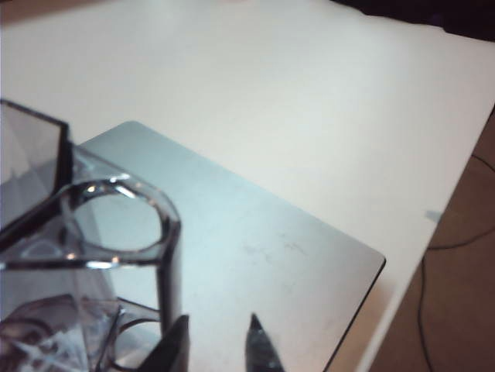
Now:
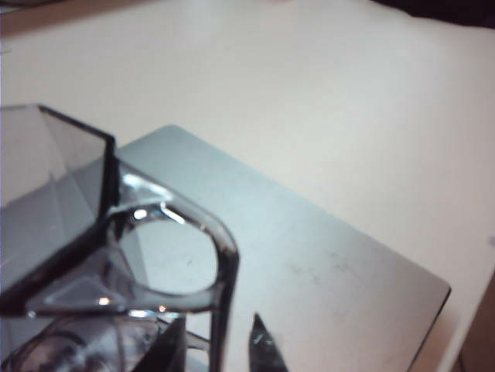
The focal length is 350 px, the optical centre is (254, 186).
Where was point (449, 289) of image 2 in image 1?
[384, 260]
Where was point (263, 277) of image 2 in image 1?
[219, 258]
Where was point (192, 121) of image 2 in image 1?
[153, 117]
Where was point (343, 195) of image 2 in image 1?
[297, 183]
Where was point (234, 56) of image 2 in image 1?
[195, 54]
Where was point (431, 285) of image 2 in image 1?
[369, 257]
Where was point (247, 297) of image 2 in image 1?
[204, 277]
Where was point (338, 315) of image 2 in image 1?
[286, 287]
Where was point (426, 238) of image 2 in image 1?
[370, 218]
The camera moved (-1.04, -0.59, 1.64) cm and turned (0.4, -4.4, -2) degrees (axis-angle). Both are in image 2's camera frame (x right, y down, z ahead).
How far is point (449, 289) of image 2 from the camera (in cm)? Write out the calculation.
In image 1: (384, 260)
Lens distortion: small
Corrected for the turn = (384, 260) rotated by (-0.4, 4.4, 2) degrees = (413, 270)
Disparity in x = 413 - 449 = -36 px
Pixels from centre = 413 - 254 = 159 px
Depth = (focal length · move right - pixels from centre · move ahead) / disparity = (350 · (-1.04) - 159 · 1.64) / (-36) = (-364 - 260.76) / (-36) = -624.76 / (-36) = 17.4 cm
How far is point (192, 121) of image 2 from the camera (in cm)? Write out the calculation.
In image 1: (153, 117)
Lens distortion: small
Corrected for the turn = (153, 117) rotated by (-0.4, 4.4, 2) degrees = (184, 118)
Disparity in x = 184 - 192 = -8 px, too small to triangulate
Estimated depth ≈ 33.3 cm
